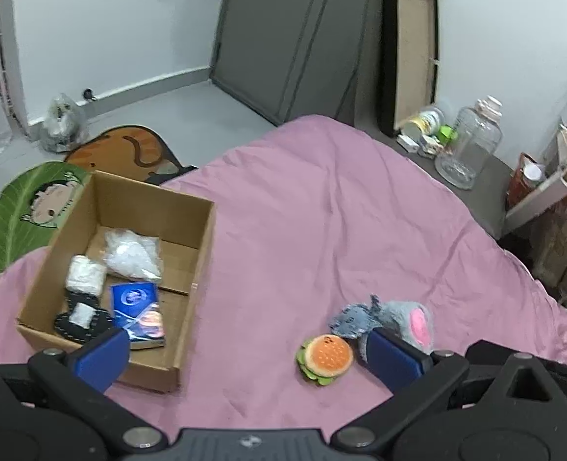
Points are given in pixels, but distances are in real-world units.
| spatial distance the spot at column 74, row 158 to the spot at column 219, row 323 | 1.027 metres |
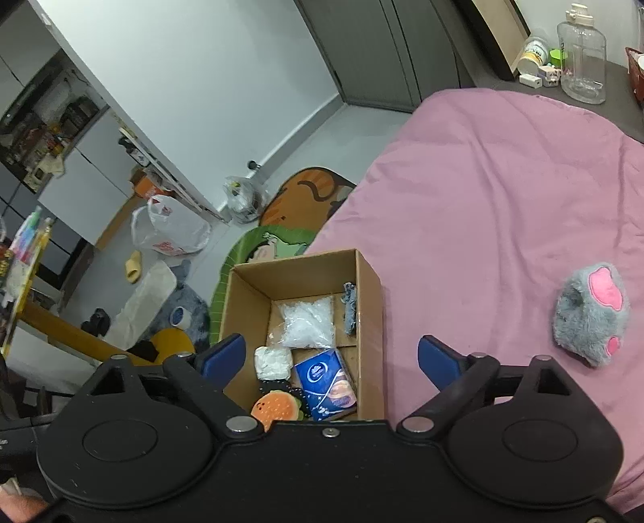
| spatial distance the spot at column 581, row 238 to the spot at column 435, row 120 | 0.316 metres |
